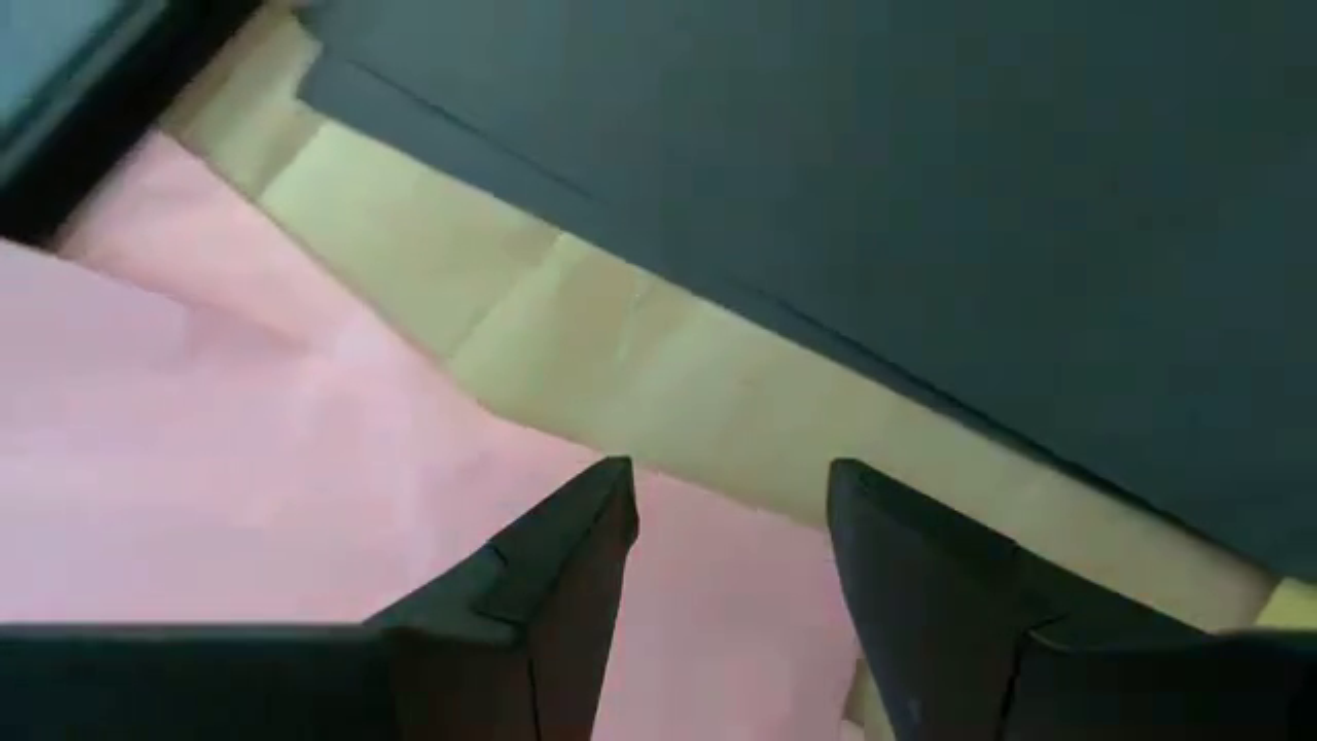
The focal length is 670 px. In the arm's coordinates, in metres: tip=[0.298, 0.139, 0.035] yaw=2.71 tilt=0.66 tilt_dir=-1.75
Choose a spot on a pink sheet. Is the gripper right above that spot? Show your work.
Pink sheet: pixel (258, 472)
Where the gripper would land: (747, 516)
Offset right in the image ≈ -0.131 m
Offset up in the image ≈ 0.014 m
Image right, in the arm's axes = (cos(yaw), sin(yaw)) = (cos(2.71), sin(2.71)) = (-0.908, 0.418)
Image up, in the arm's axes = (-sin(yaw), cos(yaw)) = (-0.418, -0.908)
Move = offset right × image right + offset up × image up = -0.131 × (-0.908, 0.418) + 0.014 × (-0.418, -0.908) = (0.113, -0.067) m
New position = tip + move = (0.298, 0.139) + (0.113, -0.067) = (0.411, 0.072) m
Distance to move = √(0.113² + (-0.067)²) = 0.131 m
Lined up (within 0.02 m)? 0.131 ≥ 0.02, so no
